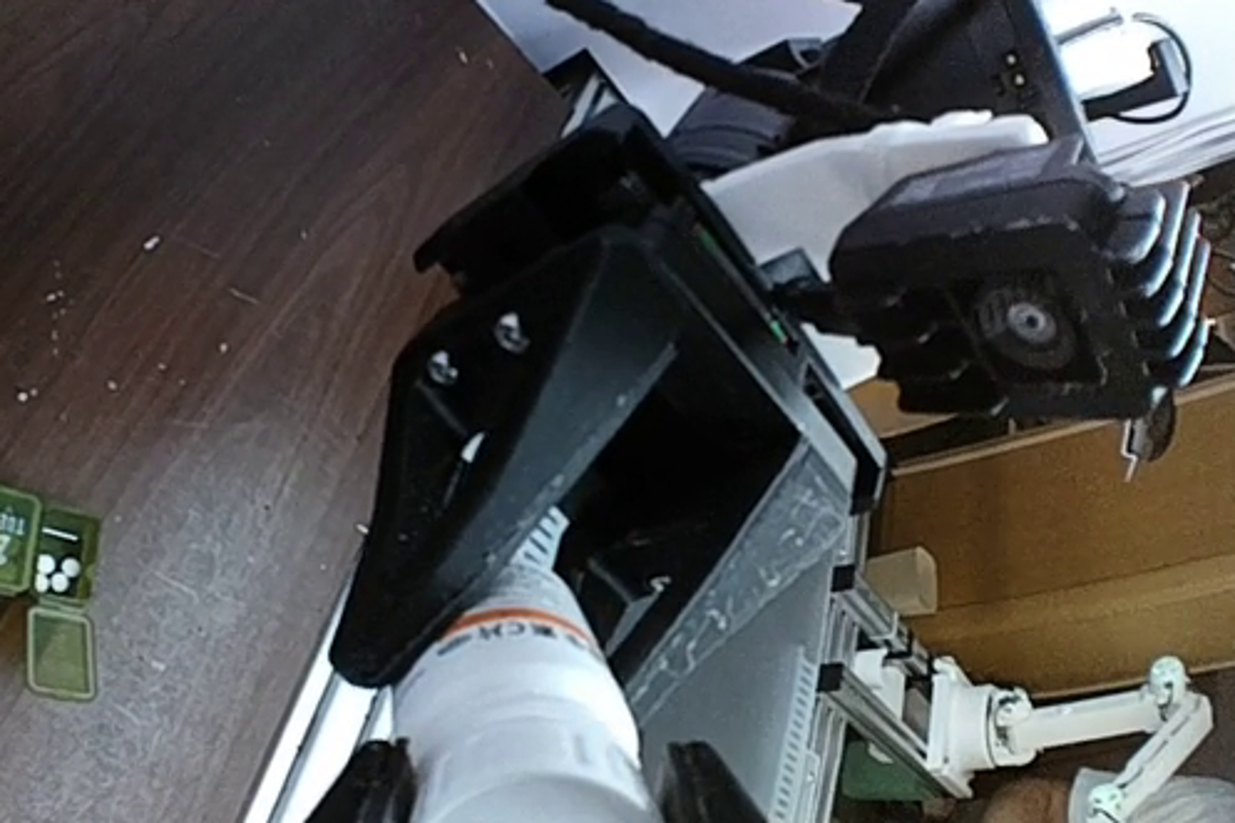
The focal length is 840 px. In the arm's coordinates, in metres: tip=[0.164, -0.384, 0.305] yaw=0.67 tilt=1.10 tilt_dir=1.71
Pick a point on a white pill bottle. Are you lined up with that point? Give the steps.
White pill bottle: pixel (537, 821)
Spot straight below the gripper: (537, 782)
Offset right in the image ≈ -0.010 m
Offset up in the image ≈ -0.004 m
Image right, in the arm's axes = (cos(yaw), sin(yaw)) = (cos(0.67), sin(0.67)) = (0.784, 0.621)
Image up, in the arm's axes = (-sin(yaw), cos(yaw)) = (-0.621, 0.784)
Move = offset right · image right + offset up · image up = -0.010 · (0.784, 0.621) + (-0.004) · (-0.621, 0.784) = (-0.005, -0.009) m
Goal = tip + move = (0.164, -0.384) + (-0.005, -0.009) = (0.159, -0.393) m
Distance to move = √((-0.005)² + (-0.009)²) = 0.010 m
Lined up (within 0.02 m)? 0.010 < 0.02, so yes
